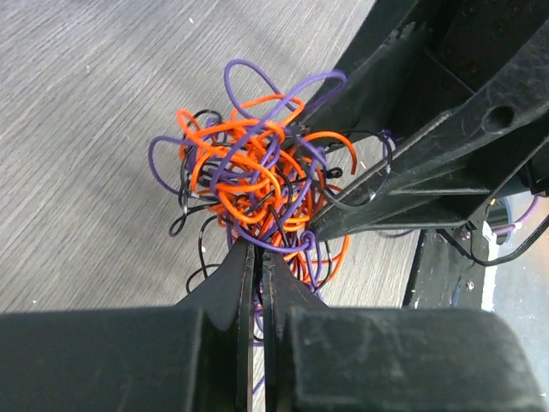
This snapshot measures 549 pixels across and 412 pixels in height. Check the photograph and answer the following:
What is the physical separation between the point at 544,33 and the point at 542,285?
51.8 centimetres

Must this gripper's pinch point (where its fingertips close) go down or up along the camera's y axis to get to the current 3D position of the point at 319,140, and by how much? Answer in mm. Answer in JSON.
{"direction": "up", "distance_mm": 49}

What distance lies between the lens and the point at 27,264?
18.5 centimetres

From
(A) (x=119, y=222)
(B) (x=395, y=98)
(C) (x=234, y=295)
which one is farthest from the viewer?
(A) (x=119, y=222)

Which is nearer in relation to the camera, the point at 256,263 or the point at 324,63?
the point at 256,263

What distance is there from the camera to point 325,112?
158 mm

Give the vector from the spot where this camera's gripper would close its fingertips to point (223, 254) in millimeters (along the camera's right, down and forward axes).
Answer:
(-28, 14, 101)

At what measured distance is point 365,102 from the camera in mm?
171

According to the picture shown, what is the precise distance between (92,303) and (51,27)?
166mm

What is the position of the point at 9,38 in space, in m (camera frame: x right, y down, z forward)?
(-0.150, -0.095, 0.204)

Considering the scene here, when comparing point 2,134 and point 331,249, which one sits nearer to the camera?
point 2,134

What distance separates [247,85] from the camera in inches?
11.70

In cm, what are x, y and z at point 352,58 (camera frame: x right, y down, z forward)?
(3.3, -6.1, 15.5)

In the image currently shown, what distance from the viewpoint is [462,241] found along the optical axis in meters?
0.412

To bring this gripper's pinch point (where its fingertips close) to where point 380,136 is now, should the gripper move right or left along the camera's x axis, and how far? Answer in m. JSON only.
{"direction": "right", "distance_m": 0.063}

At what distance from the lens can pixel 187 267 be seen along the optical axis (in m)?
0.233

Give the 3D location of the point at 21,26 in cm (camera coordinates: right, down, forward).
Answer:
(-14.7, -10.4, 20.9)

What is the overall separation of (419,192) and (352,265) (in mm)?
171

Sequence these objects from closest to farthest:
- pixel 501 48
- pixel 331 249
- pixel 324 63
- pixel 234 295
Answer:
1. pixel 234 295
2. pixel 501 48
3. pixel 331 249
4. pixel 324 63

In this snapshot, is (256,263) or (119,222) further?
(119,222)

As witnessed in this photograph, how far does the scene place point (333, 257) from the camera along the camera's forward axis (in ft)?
0.999

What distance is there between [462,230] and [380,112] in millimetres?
287

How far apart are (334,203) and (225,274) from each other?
0.058 metres

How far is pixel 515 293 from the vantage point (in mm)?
462

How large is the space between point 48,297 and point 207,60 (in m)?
0.194

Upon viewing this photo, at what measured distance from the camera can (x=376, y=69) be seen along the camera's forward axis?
0.156 metres

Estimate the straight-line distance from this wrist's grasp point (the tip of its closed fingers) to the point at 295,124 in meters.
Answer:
0.056
